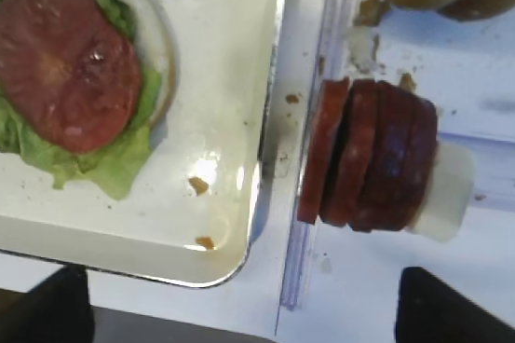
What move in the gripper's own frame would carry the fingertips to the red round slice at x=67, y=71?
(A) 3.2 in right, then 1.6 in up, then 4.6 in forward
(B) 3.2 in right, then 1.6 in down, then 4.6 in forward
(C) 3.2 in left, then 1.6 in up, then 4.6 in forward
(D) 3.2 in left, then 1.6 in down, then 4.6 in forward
C

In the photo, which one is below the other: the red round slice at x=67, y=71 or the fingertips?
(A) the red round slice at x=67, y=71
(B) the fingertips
B

